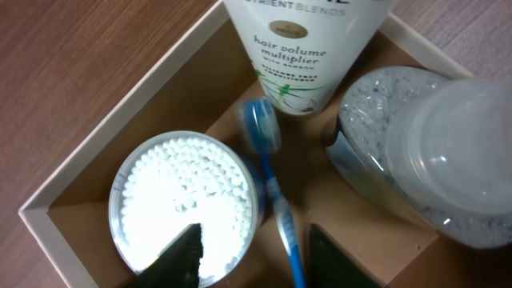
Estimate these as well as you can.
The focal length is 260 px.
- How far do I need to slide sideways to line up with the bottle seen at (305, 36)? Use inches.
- right: 0.7 in
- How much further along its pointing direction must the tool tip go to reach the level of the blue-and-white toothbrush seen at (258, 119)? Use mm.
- 49 mm
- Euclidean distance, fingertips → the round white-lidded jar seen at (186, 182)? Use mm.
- 55 mm
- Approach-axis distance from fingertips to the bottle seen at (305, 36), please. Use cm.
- 2.1 cm
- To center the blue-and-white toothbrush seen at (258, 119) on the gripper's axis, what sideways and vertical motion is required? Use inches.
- right: 0.1 in, then up: 1.1 in
